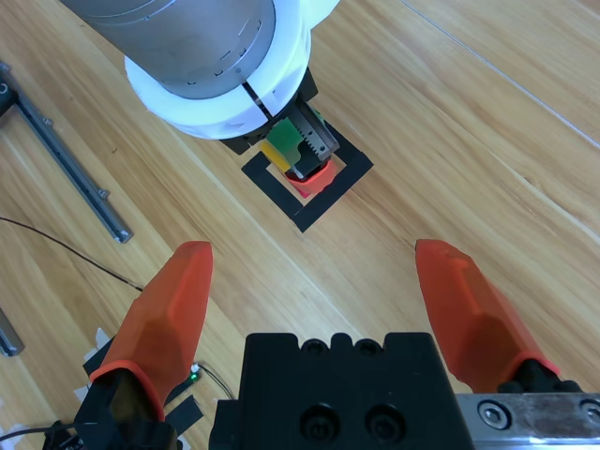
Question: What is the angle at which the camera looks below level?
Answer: about 75 degrees

